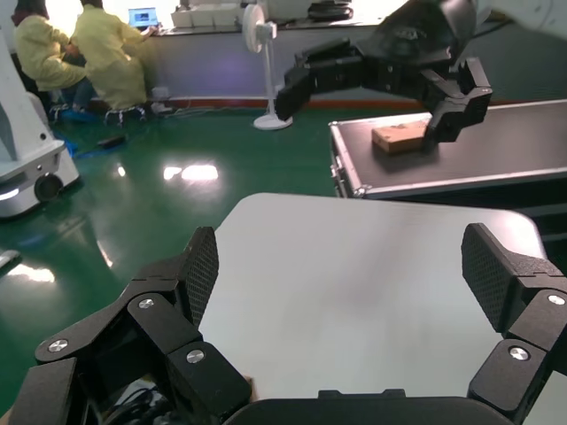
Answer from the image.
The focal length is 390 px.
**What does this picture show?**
A robot gripper's black jaws are open over a white tabletop in a room with a green floor, with another robot arm, a case and two seated people in yellow further back.

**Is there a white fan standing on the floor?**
Yes, a white fan stands near the wall.

**distance from camera to the black flight case seen at 515,146? Measure in meters. Answer in JSON.**
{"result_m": 1.43}

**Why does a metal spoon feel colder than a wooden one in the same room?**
Metal conducts heat away from your hand faster than wood does.

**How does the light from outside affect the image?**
Bright light at the top is overexposed and leaves glaring reflections on the shiny floor.

**How do the small brown block seen at 398,137 and point 11,208 compare, which is closer to the camera? Answer in JSON.**
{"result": "small brown block seen at 398,137"}

